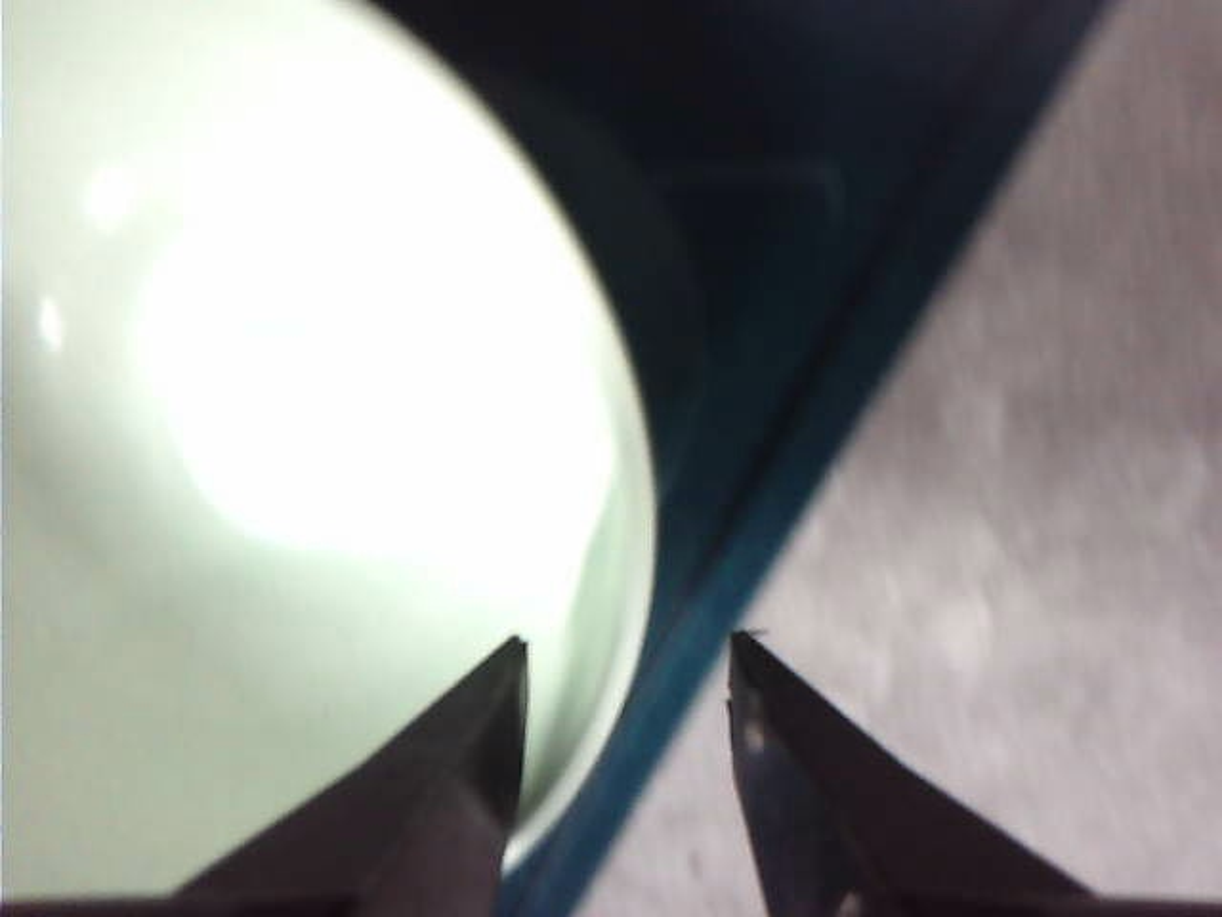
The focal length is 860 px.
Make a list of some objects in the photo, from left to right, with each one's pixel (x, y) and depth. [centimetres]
white plate: [319, 400]; 15.2 cm
dark blue tray: [768, 197]; 13.8 cm

